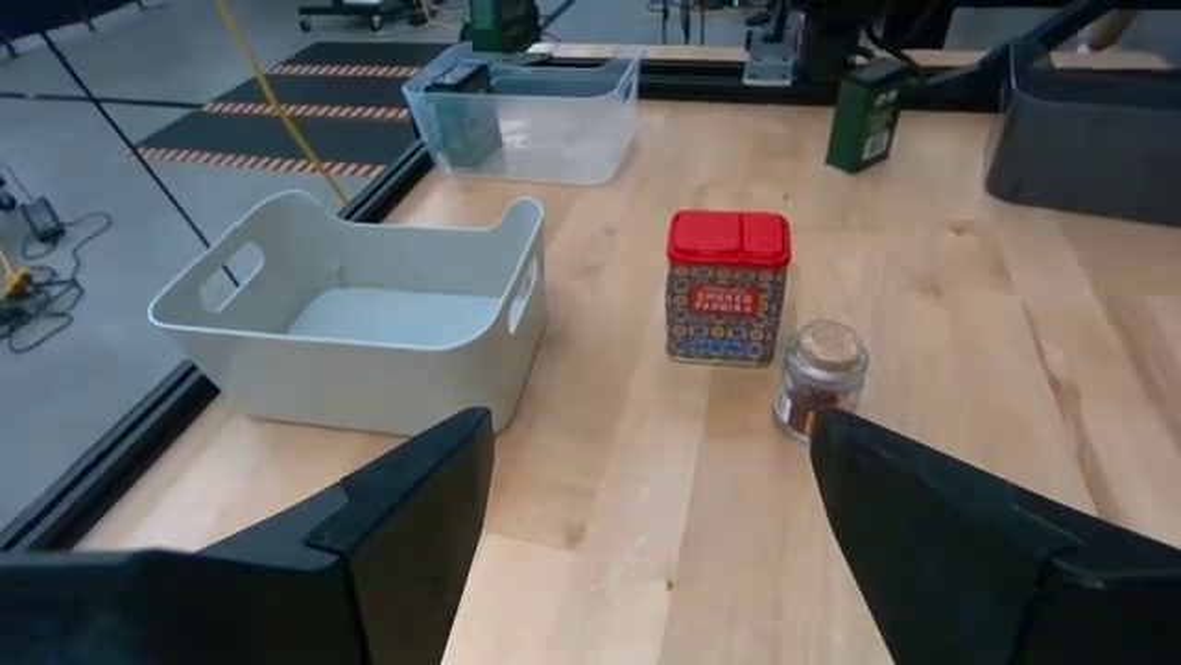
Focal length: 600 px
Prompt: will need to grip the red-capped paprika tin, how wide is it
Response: 6 centimeters or so.

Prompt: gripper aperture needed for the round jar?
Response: Probably around 4 centimeters.

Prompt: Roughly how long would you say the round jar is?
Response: It's about 7 centimeters long.

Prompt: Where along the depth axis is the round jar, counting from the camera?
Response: Its depth is about 28 centimeters.

